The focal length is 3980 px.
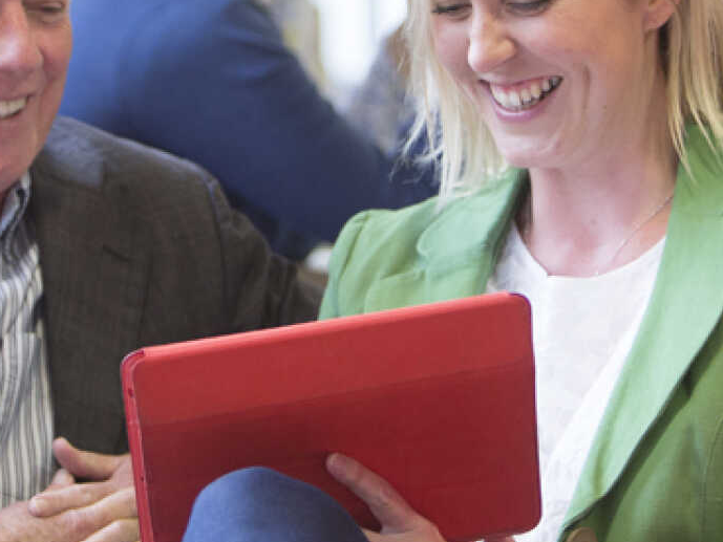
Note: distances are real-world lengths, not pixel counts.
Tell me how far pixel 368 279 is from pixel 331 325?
0.83 m

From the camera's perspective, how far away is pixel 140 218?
3.79 metres

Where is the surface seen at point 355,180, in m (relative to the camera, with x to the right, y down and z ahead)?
(-0.01, -0.12, 5.18)

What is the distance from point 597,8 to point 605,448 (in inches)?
15.3

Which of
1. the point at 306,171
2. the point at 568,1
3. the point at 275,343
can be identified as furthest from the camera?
the point at 306,171

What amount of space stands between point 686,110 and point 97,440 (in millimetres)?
614

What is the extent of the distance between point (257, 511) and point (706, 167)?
0.77 meters

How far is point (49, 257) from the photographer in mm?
3642

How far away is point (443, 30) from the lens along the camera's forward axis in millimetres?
3429

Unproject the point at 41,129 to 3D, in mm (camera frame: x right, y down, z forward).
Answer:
(-285, -126, 3536)

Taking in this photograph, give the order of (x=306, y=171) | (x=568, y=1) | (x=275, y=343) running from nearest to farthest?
(x=275, y=343)
(x=568, y=1)
(x=306, y=171)

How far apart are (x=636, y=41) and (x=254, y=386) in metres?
0.73

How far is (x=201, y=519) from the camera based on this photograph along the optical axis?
279cm

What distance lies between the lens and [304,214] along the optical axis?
515 cm

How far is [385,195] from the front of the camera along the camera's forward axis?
17.2 feet

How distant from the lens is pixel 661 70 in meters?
3.52

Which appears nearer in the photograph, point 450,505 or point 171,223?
point 450,505

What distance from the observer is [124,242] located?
374 cm

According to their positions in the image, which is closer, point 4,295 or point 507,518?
point 507,518

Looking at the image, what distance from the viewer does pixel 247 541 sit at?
270 cm

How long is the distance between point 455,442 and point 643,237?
0.55 m

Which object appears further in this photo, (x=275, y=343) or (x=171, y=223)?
(x=171, y=223)

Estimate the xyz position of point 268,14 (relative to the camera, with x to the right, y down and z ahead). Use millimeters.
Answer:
(-122, -337, 5205)
